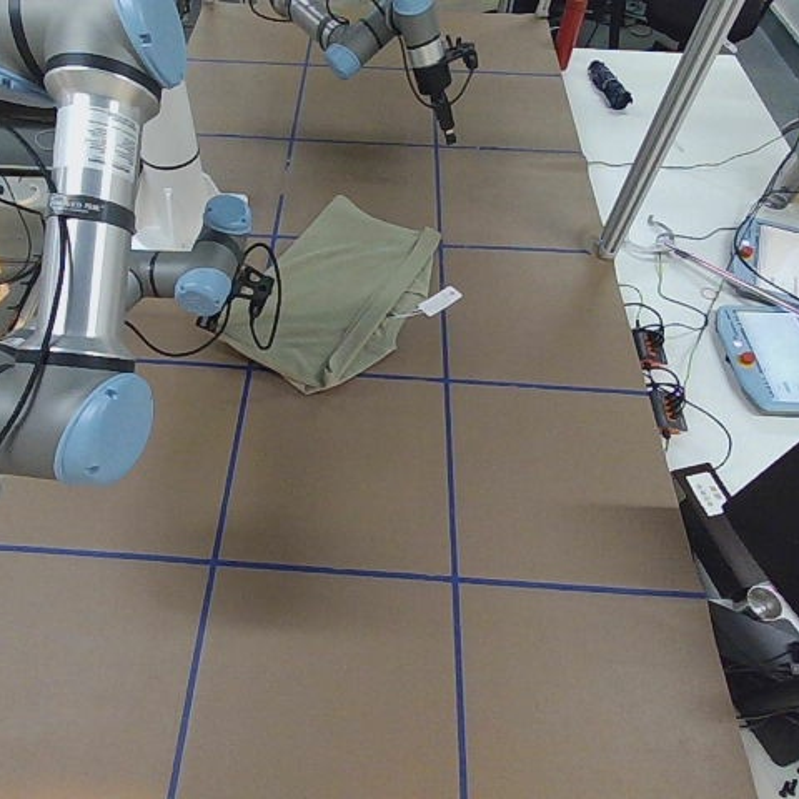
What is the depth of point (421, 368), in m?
1.253
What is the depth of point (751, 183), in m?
1.763
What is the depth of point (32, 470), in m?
0.613
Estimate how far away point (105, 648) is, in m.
0.943
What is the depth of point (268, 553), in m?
1.029
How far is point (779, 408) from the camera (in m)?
1.299
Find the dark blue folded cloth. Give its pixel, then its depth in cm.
(613, 90), 198.2 cm
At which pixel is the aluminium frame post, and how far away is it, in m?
(714, 27), 1.015 m
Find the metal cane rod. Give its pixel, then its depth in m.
(669, 243), 1.622 m
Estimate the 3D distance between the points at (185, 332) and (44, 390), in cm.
72.7
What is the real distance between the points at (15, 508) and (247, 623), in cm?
46.1
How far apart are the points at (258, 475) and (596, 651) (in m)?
0.616
